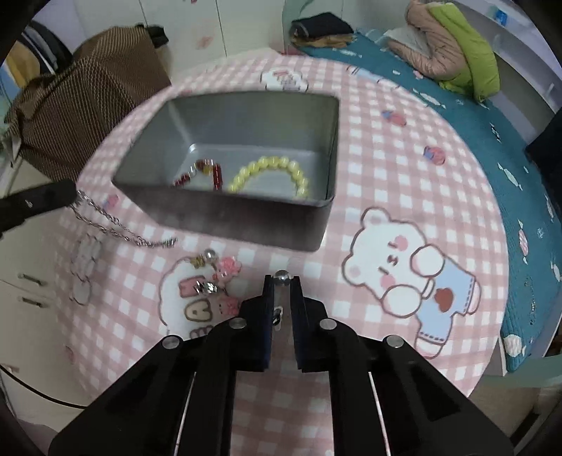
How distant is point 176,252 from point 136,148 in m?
0.089

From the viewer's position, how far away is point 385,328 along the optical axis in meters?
0.127

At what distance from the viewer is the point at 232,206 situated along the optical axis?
0.356 ft

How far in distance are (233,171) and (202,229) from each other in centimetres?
6.2

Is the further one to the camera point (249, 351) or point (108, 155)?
point (108, 155)

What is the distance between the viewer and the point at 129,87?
0.429 metres

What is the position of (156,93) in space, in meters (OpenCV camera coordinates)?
(-0.485, -0.529, 0.627)

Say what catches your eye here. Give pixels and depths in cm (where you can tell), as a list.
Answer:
- metal tin (246, 214): 11.5 cm
- beaded bracelet (270, 171)
- round table (404, 196): 16.7 cm
- chain (115, 227)

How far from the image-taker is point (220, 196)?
102 mm

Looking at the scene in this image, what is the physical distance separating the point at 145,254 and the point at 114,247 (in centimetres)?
4.6

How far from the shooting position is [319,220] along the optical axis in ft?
0.353

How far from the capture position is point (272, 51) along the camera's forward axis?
37.31 inches

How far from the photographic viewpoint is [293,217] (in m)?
0.108

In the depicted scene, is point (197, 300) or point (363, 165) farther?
point (363, 165)

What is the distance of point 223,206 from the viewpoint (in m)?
0.111

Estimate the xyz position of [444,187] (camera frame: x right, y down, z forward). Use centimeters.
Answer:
(16.3, -4.0, 16.8)

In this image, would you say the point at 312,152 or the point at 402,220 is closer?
the point at 402,220

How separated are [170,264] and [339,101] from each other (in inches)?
6.86
